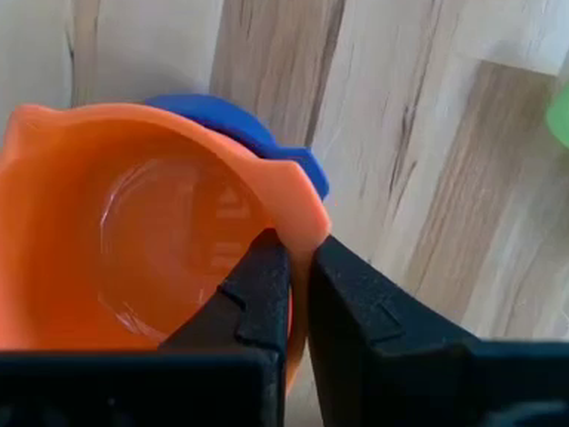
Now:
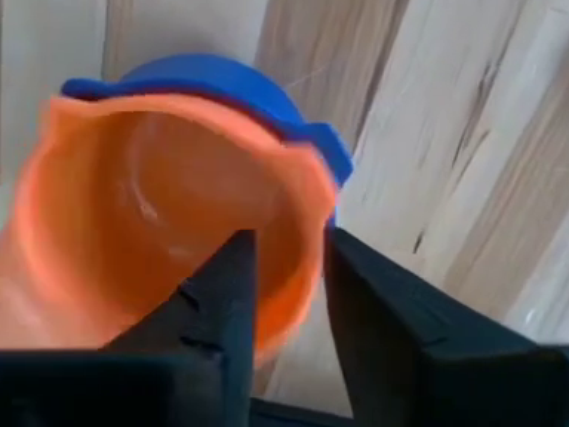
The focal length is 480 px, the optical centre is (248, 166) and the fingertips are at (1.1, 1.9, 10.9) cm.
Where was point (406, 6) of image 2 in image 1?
[332, 59]
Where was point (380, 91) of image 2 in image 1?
[316, 134]
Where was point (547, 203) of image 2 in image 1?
[476, 223]
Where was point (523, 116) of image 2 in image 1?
[444, 146]
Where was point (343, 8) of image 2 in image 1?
[278, 61]
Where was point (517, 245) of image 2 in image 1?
[457, 263]
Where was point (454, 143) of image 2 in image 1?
[387, 174]
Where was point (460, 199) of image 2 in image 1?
[400, 225]
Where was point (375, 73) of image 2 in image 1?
[311, 118]
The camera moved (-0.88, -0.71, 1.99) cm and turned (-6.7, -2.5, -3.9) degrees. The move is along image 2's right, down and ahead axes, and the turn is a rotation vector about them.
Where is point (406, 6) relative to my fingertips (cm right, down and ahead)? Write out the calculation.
In image 1: (332, 59)
Lens distortion: small
With the camera's turn undone = (332, 59) rotated by (6.7, 2.5, 3.9) degrees = (366, 4)
Disparity in x = 366 - 406 = -40 px
Pixels from centre = 366 - 248 = 118 px
Depth = (focal length * move right - pixels from centre * move ahead) / disparity = (480 * (-0.88) - 118 * 1.99) / (-40) = (-422.4 - 234.82) / (-40) = -657.22 / (-40) = 16.4 cm
Right of the camera = (x - centre x) * depth / focal length = (406 - 248) * 16.4 / 480 = 5.4 cm
Down from the camera = (y - centre y) * depth / focal length = (6 - 166) * 16.4 / 480 = -5.5 cm
From the fingertips = (right, down, depth) - fingertips = (5.4, -5.5, 16.4) - (1.1, 1.9, 10.9) = (4.3, -7.4, 5.5) cm
Would the fingertips close on that exact spot? no
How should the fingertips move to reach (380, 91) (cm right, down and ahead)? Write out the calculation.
In image 1: (316, 134)
Lens distortion: small
With the camera's turn undone = (316, 134) rotated by (6.7, 2.5, 3.9) degrees = (343, 82)
Disparity in x = 343 - 380 = -37 px
Pixels from centre = 343 - 248 = 95 px
Depth = (focal length * move right - pixels from centre * move ahead) / disparity = (480 * (-0.88) - 95 * 1.99) / (-37) = (-422.4 - 189.05) / (-37) = -611.45 / (-37) = 16.5 cm
Right of the camera = (x - centre x) * depth / focal length = (380 - 248) * 16.5 / 480 = 4.5 cm
Down from the camera = (y - centre y) * depth / focal length = (91 - 166) * 16.5 / 480 = -2.6 cm
From the fingertips = (right, down, depth) - fingertips = (4.5, -2.6, 16.5) - (1.1, 1.9, 10.9) = (3.4, -4.5, 5.6) cm
Would the fingertips close on that exact spot? no
